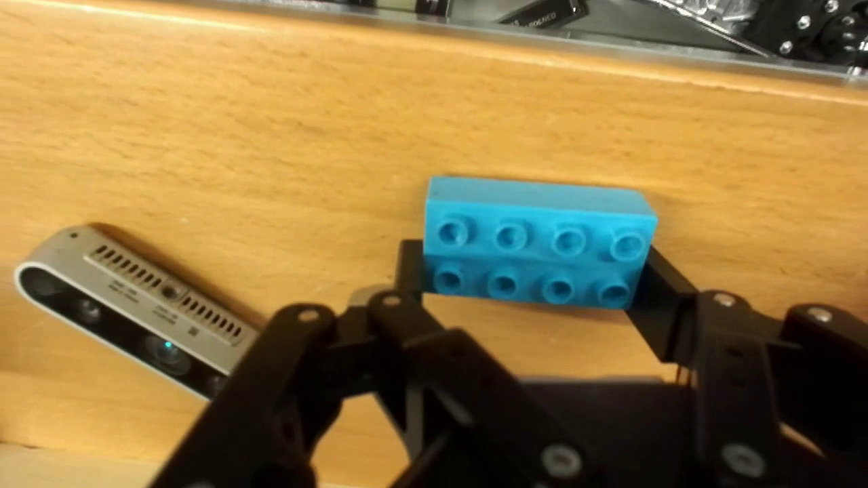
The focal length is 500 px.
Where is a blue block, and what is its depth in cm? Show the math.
Pixel: (538, 240)
Edges: (423, 234), (648, 251)
Size in the image = √((648 − 423)² + (251 − 234)²) = 226 px
Actual size ≈ 6.6 cm
Depth = focal length × actual size ÷ size in the image = 500 × 6.6 ÷ 226 = 14.6 cm
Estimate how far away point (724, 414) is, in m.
0.07
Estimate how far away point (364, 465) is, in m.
0.24
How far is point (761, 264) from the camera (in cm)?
17.4
